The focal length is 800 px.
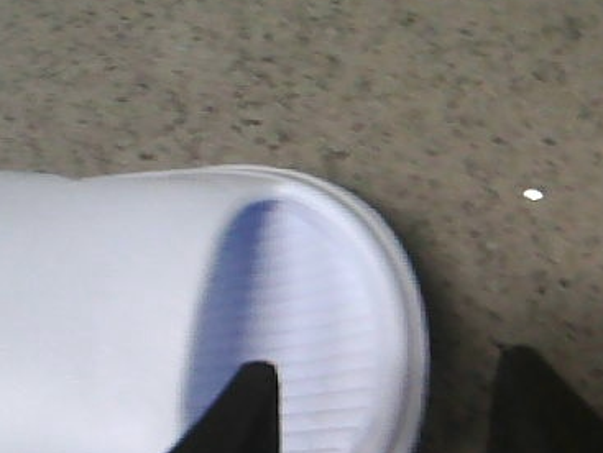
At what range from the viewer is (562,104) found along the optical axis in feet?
0.701

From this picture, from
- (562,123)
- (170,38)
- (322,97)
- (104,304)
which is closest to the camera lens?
(104,304)

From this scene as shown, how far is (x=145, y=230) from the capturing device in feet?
0.645

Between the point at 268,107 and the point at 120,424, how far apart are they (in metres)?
0.111

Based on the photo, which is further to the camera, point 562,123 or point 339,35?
point 339,35

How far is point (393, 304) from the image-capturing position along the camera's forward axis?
0.592 ft

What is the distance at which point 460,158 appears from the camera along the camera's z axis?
0.220 meters

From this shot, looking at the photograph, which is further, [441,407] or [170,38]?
[170,38]

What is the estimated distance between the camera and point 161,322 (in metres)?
0.183

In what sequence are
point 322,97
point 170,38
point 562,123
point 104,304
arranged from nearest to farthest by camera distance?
1. point 104,304
2. point 562,123
3. point 322,97
4. point 170,38

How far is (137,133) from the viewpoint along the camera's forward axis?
0.879 ft

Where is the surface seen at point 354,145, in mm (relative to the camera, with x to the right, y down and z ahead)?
(15, -24, 235)

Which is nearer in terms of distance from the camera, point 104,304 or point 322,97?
point 104,304

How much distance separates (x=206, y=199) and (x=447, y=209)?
0.064 meters

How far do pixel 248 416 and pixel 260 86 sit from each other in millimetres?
174

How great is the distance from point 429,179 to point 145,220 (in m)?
0.077

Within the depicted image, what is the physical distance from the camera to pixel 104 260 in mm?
194

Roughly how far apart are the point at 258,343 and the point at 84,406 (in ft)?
0.137

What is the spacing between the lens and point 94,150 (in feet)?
0.893

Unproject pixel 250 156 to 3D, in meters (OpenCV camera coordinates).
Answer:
(-0.015, -0.021, 0.247)

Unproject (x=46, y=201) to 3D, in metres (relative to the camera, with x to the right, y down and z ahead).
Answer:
(-0.063, -0.007, 0.209)

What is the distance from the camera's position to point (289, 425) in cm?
18.8
